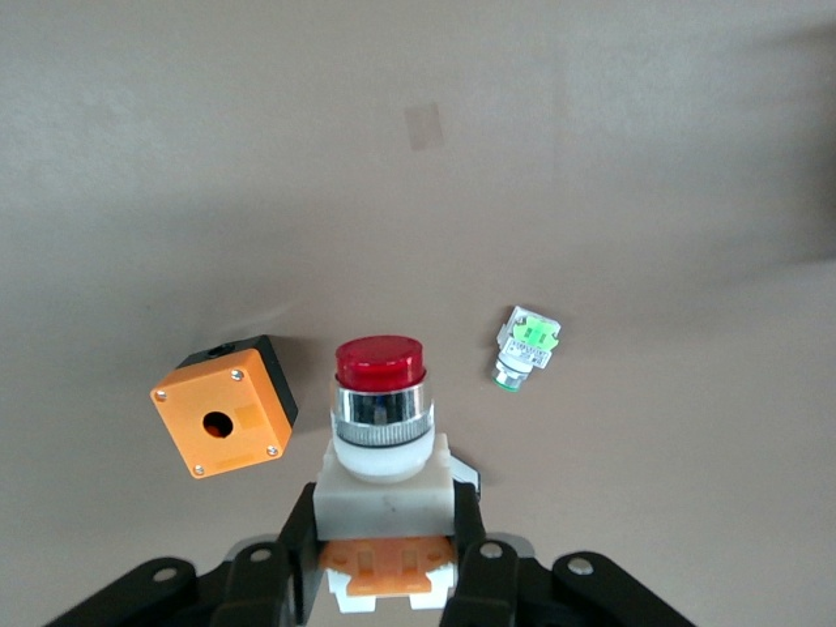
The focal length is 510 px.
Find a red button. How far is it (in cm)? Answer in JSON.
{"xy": [379, 362], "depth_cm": 12.5}
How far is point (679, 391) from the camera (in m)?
0.44
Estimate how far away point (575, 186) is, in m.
0.38
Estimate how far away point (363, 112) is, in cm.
35.6
